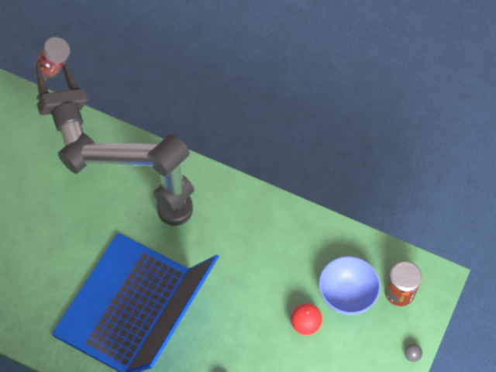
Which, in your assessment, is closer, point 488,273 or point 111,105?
point 488,273

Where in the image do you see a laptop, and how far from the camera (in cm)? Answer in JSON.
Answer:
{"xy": [130, 305], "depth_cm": 273.2}

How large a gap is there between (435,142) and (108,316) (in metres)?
1.48

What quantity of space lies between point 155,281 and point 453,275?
0.72 metres

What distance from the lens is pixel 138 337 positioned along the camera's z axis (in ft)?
8.85

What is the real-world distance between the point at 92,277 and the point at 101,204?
0.20 m

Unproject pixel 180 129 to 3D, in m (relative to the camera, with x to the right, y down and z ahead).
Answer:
(-0.221, -0.186, 3.771)

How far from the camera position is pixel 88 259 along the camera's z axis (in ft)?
9.18

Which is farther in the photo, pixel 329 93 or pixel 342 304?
pixel 329 93

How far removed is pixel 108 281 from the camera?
275.9 centimetres

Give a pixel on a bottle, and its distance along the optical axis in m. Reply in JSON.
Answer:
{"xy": [53, 57], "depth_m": 2.698}

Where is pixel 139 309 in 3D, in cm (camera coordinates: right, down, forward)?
(-25.5, 29.1, 272.8)

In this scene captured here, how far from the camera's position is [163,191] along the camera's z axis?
2734 mm

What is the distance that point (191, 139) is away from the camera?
3756 mm

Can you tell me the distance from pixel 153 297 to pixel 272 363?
32.3cm

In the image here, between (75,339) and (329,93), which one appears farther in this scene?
(329,93)

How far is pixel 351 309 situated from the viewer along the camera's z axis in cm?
274.5

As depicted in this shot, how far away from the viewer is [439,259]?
9.259ft

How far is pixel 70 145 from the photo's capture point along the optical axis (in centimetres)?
268.0
